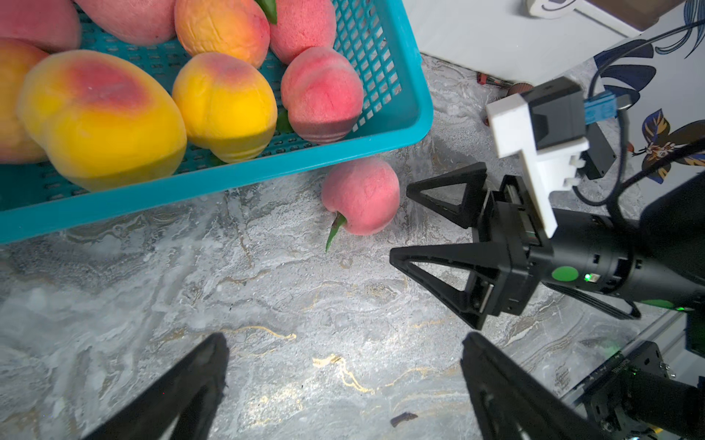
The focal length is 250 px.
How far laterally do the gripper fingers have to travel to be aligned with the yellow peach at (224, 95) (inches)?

3 in left, roughly.

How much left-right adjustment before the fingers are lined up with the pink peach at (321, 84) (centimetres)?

Probably 2 cm left.

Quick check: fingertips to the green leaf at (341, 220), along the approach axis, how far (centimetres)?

Looks like 15 cm.

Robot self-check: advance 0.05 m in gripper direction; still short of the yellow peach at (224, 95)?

yep

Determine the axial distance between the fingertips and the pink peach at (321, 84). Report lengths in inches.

About 7 in, forward only.

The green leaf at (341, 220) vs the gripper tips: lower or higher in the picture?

In the picture, the green leaf at (341, 220) appears higher than the gripper tips.

